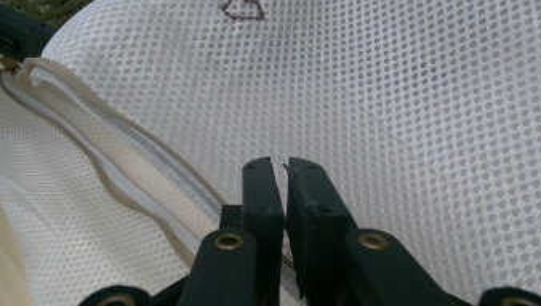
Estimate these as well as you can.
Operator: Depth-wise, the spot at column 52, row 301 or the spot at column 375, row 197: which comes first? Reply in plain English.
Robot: Between the spot at column 52, row 301 and the spot at column 375, row 197, the one more in the foreground is the spot at column 375, row 197.
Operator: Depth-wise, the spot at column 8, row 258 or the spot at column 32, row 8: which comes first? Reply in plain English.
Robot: Between the spot at column 8, row 258 and the spot at column 32, row 8, the one more in the foreground is the spot at column 8, row 258.
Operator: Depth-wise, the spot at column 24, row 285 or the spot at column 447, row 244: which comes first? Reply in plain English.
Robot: Between the spot at column 24, row 285 and the spot at column 447, row 244, the one more in the foreground is the spot at column 447, row 244.
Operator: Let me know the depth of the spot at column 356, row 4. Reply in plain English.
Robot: The camera is separated from the spot at column 356, row 4 by 18 centimetres.
